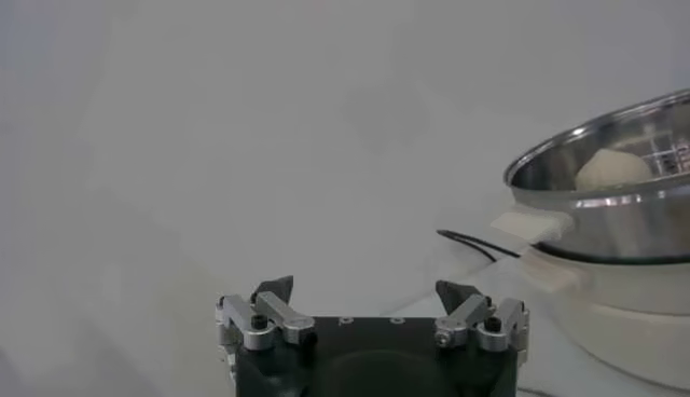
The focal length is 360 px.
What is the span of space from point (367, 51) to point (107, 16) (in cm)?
38.9

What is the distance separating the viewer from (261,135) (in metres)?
0.57

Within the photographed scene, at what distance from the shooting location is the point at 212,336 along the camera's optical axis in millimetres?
595

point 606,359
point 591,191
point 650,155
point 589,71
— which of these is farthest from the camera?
point 589,71

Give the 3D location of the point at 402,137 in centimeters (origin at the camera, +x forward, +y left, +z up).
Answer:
(62.8, -10.1, 11.8)

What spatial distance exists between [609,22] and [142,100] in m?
0.83

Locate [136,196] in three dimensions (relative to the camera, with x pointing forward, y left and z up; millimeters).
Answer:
(542, 320, 11)

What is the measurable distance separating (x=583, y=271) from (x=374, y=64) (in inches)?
17.23

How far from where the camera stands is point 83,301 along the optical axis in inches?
21.36

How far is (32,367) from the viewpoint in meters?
0.54

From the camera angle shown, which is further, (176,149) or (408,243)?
(408,243)

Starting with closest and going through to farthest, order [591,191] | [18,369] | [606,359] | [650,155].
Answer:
[591,191], [606,359], [650,155], [18,369]

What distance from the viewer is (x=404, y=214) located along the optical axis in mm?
649

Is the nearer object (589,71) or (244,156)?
(244,156)

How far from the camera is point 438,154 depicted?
0.65 meters

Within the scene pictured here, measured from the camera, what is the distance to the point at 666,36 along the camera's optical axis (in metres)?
0.68

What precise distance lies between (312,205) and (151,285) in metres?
0.28

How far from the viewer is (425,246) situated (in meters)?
0.67

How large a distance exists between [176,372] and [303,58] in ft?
1.82

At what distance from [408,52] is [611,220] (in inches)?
16.97

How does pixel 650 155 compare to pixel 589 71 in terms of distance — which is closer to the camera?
pixel 650 155

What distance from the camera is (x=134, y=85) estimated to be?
1.720 ft

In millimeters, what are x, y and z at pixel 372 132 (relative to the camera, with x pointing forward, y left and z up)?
(615, -47, 124)
